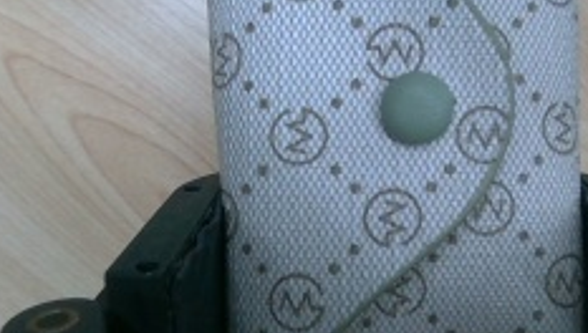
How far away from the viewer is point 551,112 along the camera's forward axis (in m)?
0.08

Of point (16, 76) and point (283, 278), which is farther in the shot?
point (16, 76)

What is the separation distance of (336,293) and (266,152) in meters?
0.02

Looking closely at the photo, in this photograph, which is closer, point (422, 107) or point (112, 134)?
point (422, 107)

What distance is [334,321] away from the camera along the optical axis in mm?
83

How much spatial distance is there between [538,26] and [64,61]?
16.0 centimetres

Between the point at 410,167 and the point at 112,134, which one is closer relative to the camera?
the point at 410,167

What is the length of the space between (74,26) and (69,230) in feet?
0.22

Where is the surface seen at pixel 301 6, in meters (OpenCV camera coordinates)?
(0.001, -0.024, 0.082)

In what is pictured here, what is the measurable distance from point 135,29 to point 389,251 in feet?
0.48

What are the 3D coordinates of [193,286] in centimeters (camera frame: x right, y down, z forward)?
(-1.3, 1.6, 7.4)

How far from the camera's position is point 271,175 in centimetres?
8.3

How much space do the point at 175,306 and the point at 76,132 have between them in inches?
5.45

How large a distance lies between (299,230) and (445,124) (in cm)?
2.7

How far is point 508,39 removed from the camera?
80 mm

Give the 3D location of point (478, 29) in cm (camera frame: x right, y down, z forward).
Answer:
(2.8, -2.1, 8.0)

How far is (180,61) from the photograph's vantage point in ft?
0.64

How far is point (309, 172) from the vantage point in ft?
0.27

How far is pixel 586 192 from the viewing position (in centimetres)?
8.5

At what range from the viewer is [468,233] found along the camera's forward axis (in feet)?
0.27

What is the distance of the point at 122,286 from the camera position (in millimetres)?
69
